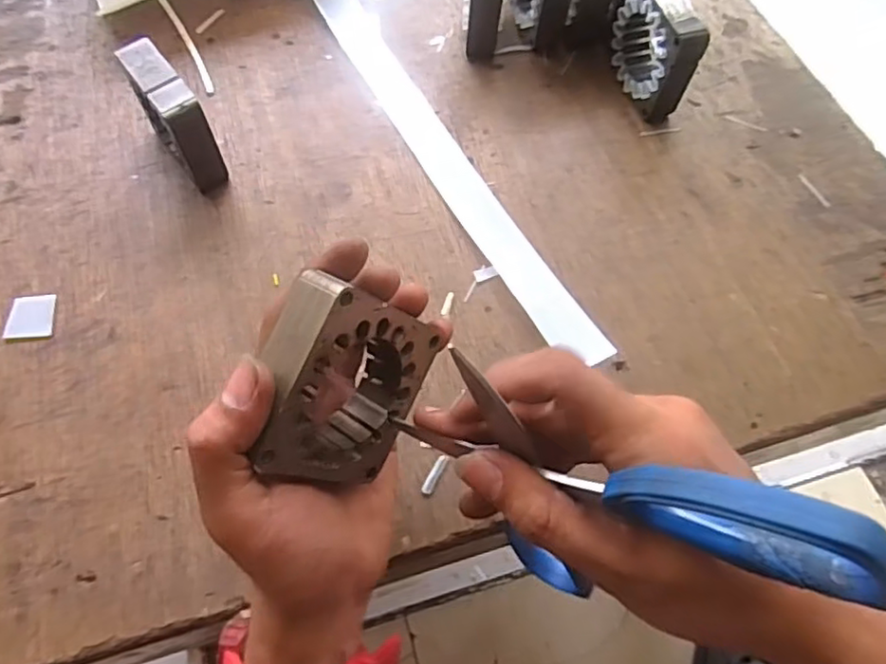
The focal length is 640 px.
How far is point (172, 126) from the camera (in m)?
0.399
